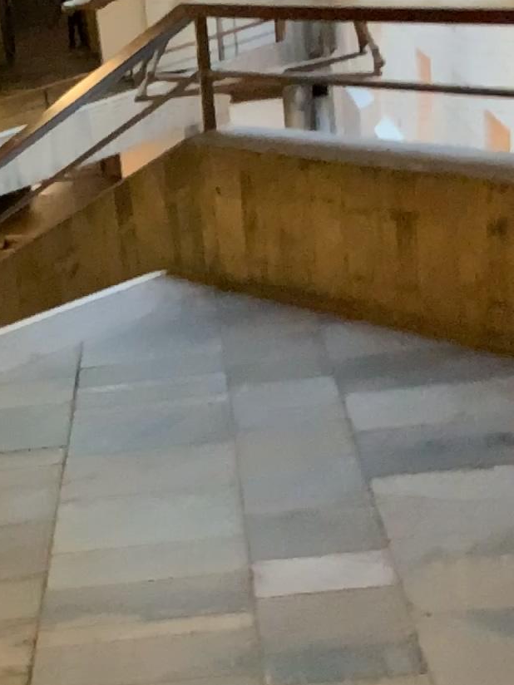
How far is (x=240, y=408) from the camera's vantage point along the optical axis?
365 cm

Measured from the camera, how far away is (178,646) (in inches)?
104

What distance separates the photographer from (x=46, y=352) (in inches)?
165

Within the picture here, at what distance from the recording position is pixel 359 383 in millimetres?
3744

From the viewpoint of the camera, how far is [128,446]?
138 inches

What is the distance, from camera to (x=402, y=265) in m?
4.09

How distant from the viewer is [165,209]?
15.8 feet

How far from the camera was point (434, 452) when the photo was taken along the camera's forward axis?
3295 mm

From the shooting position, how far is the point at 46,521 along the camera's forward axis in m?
3.16
